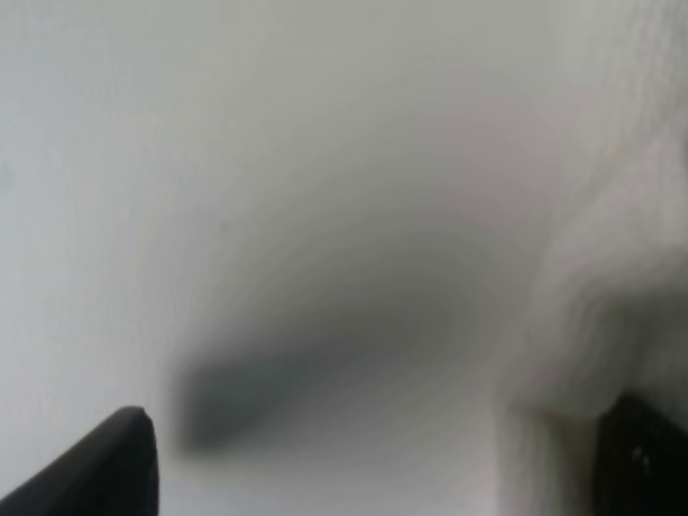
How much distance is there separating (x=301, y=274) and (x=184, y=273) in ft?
0.068

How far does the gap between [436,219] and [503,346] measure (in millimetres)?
28

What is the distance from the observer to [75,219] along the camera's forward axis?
0.393 feet

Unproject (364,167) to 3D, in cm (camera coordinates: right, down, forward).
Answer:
(0.3, -1.5, 11.6)

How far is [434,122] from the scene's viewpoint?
11.4cm

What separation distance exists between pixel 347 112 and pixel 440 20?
0.067 ft

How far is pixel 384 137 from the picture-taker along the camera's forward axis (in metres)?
0.114

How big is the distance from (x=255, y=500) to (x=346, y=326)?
0.133ft

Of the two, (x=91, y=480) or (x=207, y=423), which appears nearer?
(x=91, y=480)

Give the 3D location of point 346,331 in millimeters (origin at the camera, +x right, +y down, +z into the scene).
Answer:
(0, 14, 127)

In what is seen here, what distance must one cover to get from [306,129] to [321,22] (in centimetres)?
1.7

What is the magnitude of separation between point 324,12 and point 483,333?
6.3 centimetres

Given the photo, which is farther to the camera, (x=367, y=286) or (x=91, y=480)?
(x=367, y=286)

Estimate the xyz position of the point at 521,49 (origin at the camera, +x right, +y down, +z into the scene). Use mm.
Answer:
(29, -34, 111)

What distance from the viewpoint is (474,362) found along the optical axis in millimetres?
128

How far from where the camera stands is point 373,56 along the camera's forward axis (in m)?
0.111

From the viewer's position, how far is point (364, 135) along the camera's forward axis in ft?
0.376

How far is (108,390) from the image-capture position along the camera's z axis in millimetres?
129

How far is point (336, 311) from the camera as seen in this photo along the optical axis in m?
0.125

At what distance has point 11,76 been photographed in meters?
0.113
